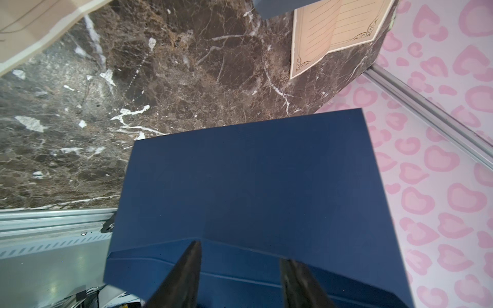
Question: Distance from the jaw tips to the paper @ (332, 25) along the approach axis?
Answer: 0.30 m.

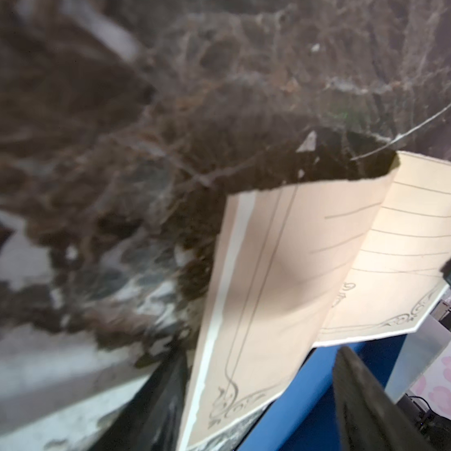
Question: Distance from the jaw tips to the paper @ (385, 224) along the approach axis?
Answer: 0.05 m.

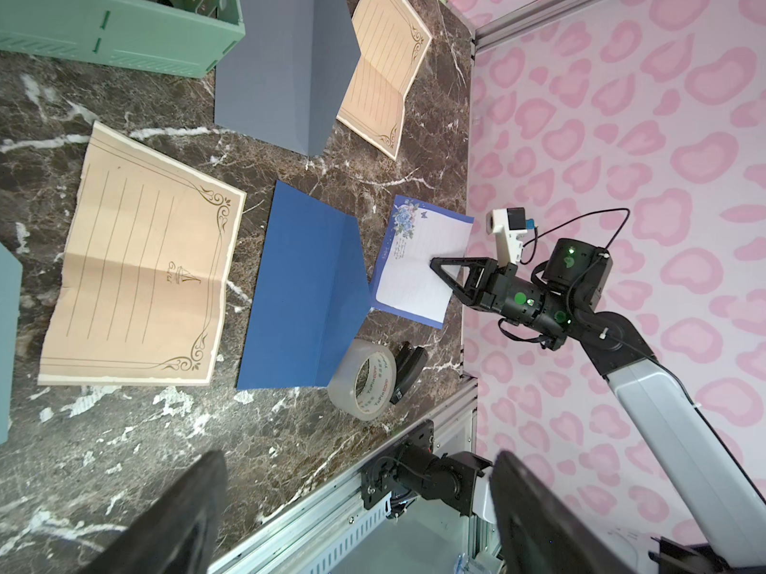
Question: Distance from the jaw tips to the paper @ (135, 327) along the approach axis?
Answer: 0.16 m.

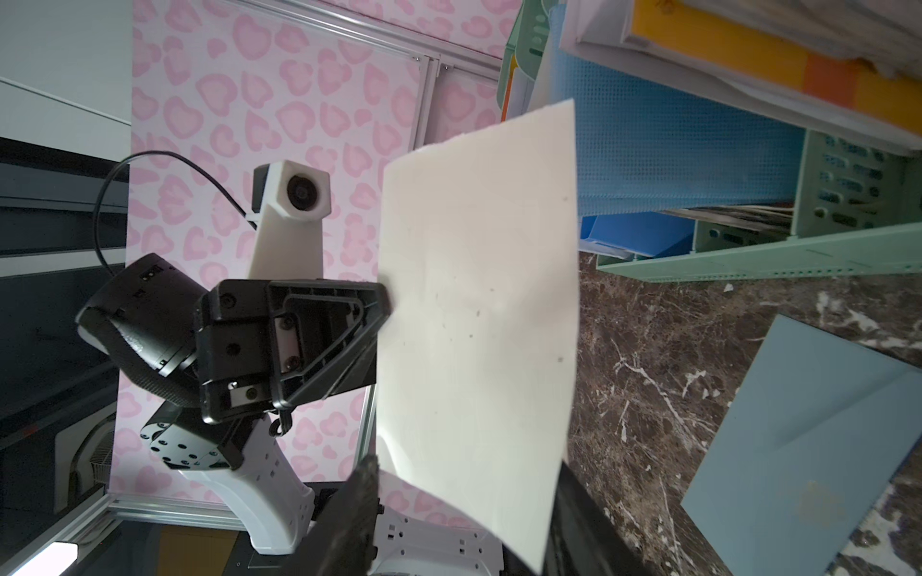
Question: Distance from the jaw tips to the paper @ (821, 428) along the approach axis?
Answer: 0.12 m.

